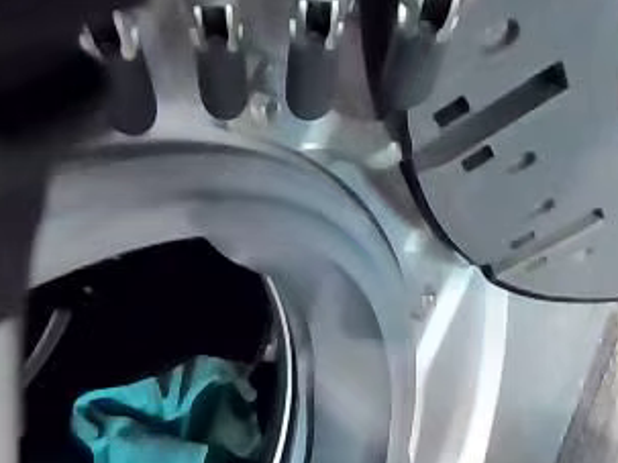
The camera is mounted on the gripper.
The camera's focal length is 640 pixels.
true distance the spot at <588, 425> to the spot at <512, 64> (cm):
45.6
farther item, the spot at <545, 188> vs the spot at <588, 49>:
spot at <545, 188>
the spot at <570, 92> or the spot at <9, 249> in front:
spot at <9, 249>
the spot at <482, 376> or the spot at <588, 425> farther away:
spot at <588, 425>
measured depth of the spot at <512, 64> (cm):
18.1
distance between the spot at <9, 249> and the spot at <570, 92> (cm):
17.6
